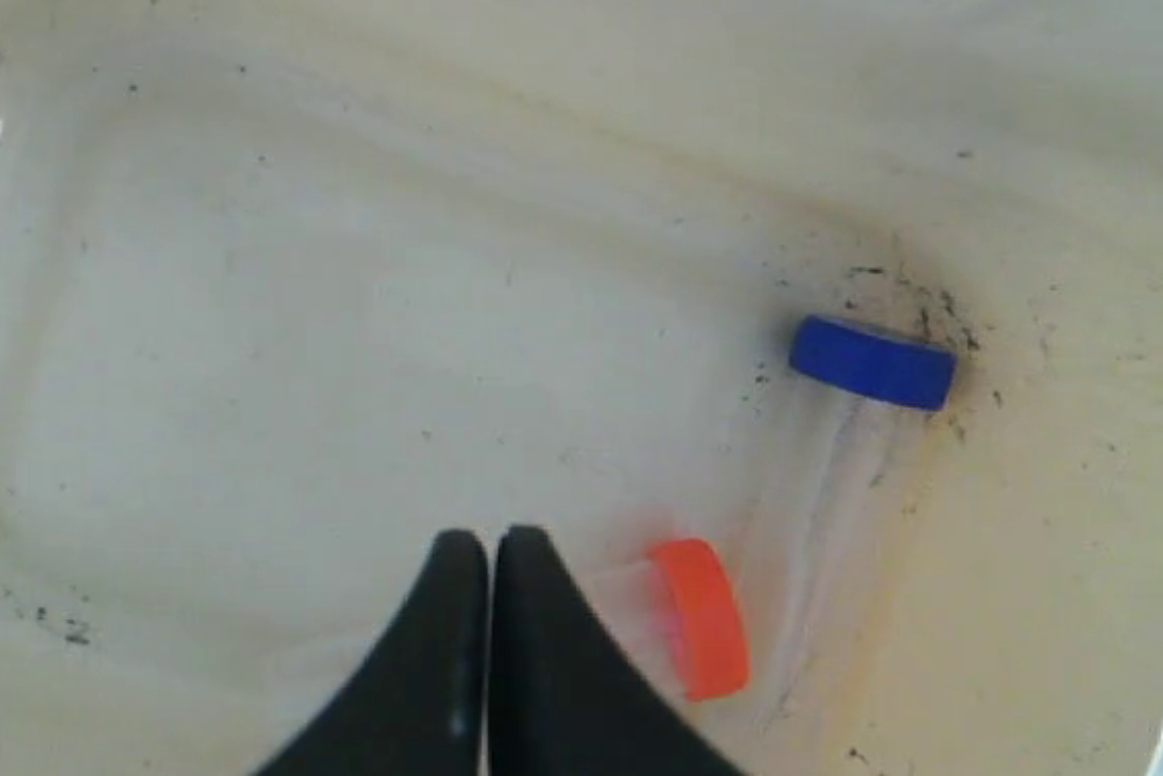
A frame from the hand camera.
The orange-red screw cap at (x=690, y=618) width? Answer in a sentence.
The span of the orange-red screw cap at (x=690, y=618) from edge to edge is 1.8 centimeters.
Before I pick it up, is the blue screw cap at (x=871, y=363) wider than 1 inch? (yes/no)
no
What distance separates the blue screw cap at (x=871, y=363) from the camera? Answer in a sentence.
In this image, the depth of the blue screw cap at (x=871, y=363) is roughly 23.7 centimeters.
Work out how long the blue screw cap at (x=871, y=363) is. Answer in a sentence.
The object referred to as the blue screw cap at (x=871, y=363) is roughly 3.7 centimeters long.
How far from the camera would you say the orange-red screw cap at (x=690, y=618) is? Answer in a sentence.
The camera sees the orange-red screw cap at (x=690, y=618) at a depth of 24.3 centimeters.
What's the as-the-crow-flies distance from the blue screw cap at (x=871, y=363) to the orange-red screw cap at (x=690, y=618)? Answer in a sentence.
Measured point to point, the blue screw cap at (x=871, y=363) and the orange-red screw cap at (x=690, y=618) are 7.4 centimeters apart.
